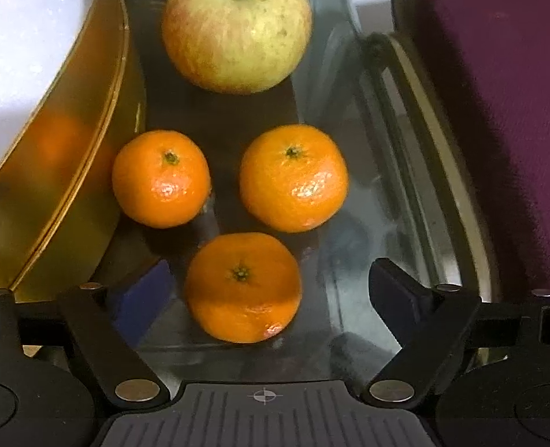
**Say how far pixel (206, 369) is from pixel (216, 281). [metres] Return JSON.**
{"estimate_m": 0.058}

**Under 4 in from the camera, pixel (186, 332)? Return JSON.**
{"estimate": false}

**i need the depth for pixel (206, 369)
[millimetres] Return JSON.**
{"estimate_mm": 211}

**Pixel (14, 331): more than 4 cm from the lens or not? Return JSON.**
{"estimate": true}

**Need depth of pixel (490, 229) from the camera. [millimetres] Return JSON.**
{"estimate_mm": 241}

